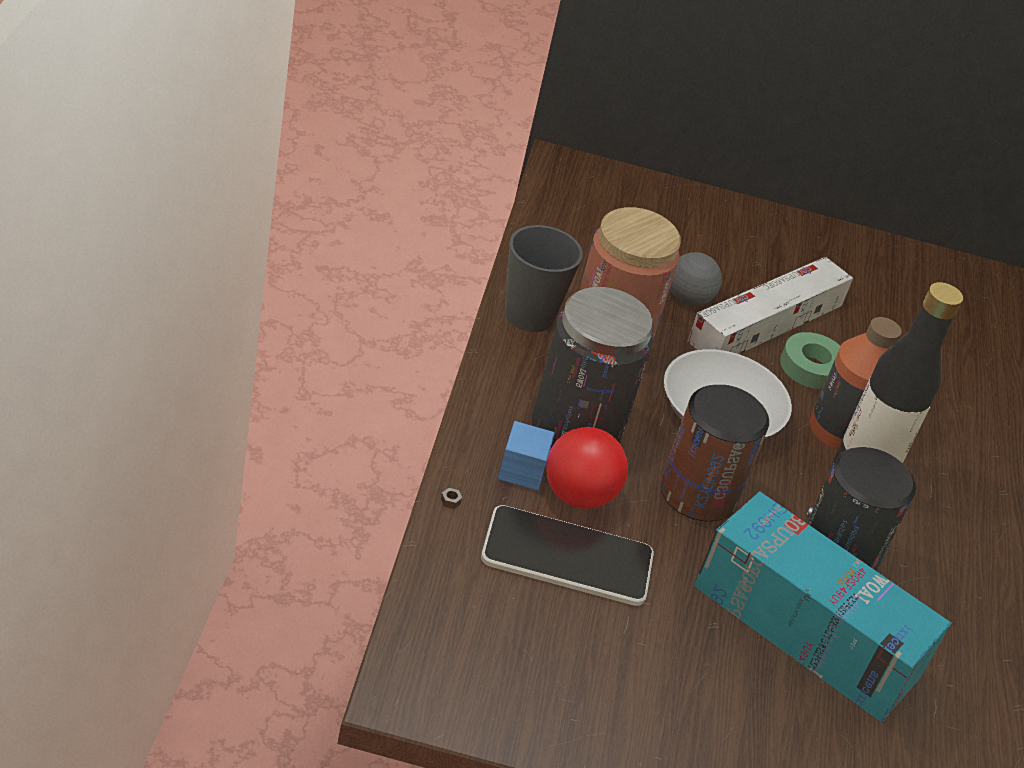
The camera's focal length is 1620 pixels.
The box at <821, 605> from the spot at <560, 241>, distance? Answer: 1.6 ft
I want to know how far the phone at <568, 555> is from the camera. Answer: 4.6 ft
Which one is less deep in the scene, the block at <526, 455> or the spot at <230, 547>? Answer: The block at <526, 455>
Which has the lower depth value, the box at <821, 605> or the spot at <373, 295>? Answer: The box at <821, 605>
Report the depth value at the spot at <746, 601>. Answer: 4.6 ft
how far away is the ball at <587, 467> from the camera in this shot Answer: 4.7 ft
